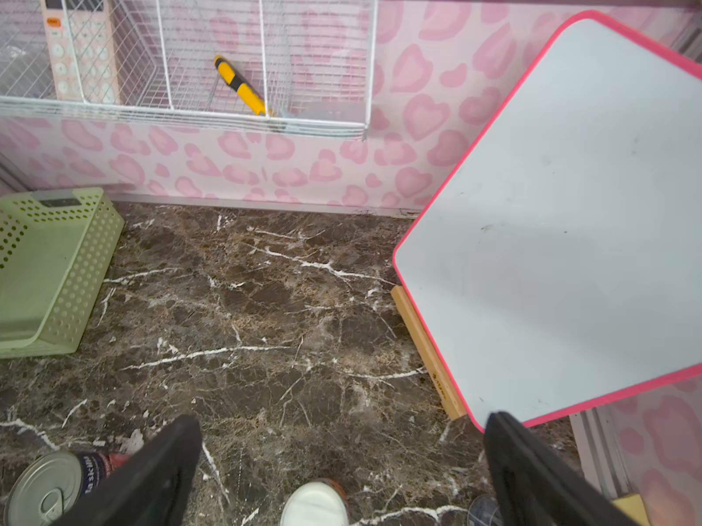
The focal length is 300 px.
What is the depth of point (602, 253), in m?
0.261
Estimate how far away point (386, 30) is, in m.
0.399
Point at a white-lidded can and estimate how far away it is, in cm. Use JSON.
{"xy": [316, 505], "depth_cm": 29.1}
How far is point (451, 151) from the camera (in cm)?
53.2
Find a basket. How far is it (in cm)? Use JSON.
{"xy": [12, 298], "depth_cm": 55.7}
